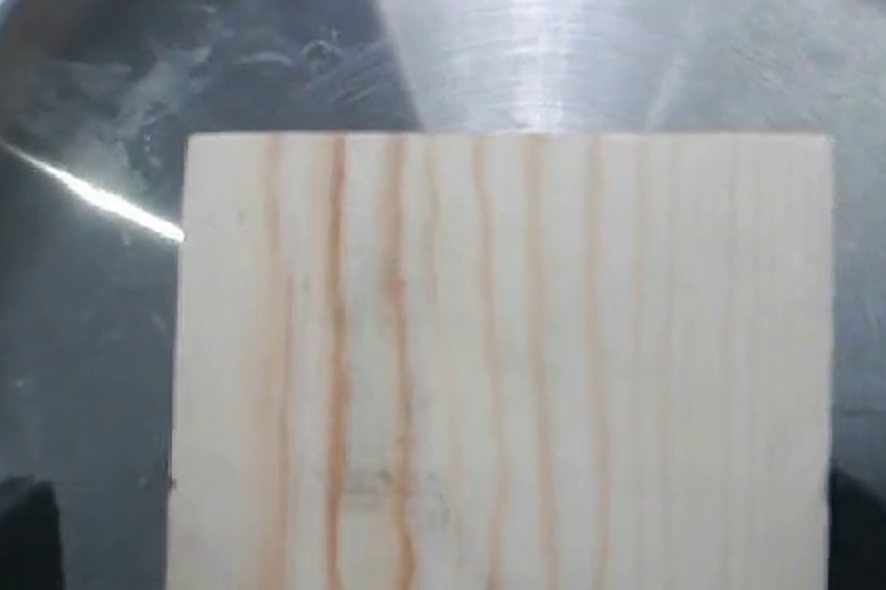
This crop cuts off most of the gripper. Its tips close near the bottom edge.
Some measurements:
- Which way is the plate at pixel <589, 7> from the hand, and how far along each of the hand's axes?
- Go 30mm right, 62mm up and 102mm forward.
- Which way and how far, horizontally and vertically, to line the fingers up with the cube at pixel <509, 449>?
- 8mm right and 16mm up, roughly.
